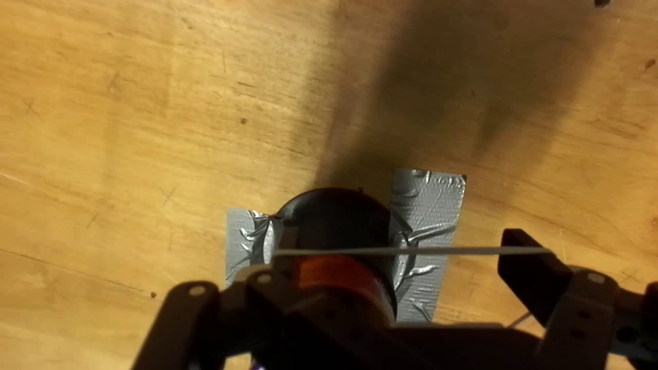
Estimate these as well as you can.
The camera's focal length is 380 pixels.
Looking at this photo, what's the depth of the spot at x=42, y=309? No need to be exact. 33 cm
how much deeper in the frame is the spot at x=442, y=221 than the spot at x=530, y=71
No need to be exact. 4 cm
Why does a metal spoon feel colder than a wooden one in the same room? Metal conducts heat away from your hand faster than wood does.
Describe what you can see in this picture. Black gripper parts reach over a dark round object with an orange-red part, which sits between strips of silver tape on a light brown surface.
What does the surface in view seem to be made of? It seems to be made of wood.
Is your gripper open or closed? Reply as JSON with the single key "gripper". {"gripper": "open"}
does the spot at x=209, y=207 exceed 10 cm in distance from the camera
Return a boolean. True
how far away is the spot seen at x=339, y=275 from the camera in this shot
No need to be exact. 19 cm
